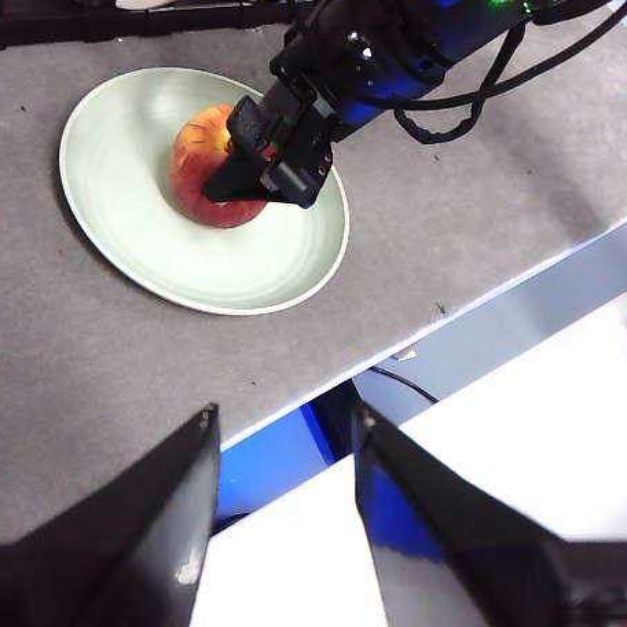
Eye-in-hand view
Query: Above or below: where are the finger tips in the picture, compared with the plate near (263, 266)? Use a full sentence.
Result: The finger tips appear below the plate near (263, 266) in the picture.
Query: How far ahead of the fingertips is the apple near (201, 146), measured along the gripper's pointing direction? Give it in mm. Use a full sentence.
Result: Measured along the approach axis, the fingertips are short of the apple near (201, 146) by 272 mm.
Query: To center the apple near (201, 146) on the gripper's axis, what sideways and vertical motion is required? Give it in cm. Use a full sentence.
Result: The sideways and vertical offset from the gripper's axis to the apple near (201, 146) is 5.2 cm left and 2.5 cm up.
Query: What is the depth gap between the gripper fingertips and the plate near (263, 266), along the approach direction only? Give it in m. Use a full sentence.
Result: For the fingertips to be even with the plate near (263, 266), the arm must advance 0.296 m.
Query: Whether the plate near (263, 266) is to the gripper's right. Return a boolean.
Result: False
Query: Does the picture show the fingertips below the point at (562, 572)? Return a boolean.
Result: False.
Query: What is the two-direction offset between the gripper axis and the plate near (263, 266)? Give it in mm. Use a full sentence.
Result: In the gripper frame, pointing the fingers straight at the plate near (263, 266) calls for a shift of 16 mm left and 58 mm down.
